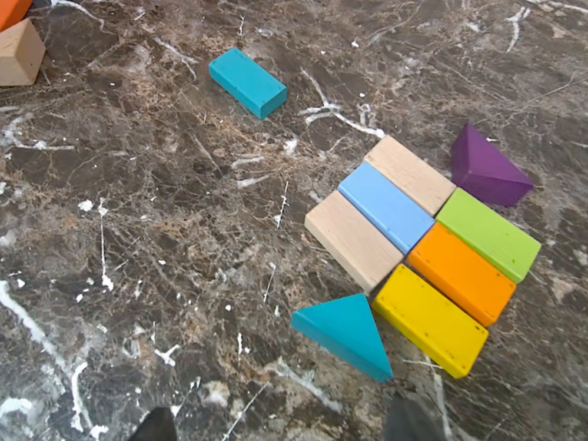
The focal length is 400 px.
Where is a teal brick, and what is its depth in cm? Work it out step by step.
Location: (248, 83)
Endpoints: (217, 58), (278, 107)
Apparent span = √((278 - 217)² + (107 - 58)²) = 78 px
True span ≈ 6.4 cm
Depth = focal length · true span / apparent span = 400 · 6.4 / 78 = 32.8 cm
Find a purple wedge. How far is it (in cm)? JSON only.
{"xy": [486, 171], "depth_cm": 25.9}
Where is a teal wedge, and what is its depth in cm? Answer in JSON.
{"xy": [344, 334], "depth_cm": 20.6}
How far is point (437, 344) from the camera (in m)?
0.220
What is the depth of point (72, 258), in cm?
25.1
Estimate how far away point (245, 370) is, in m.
0.224
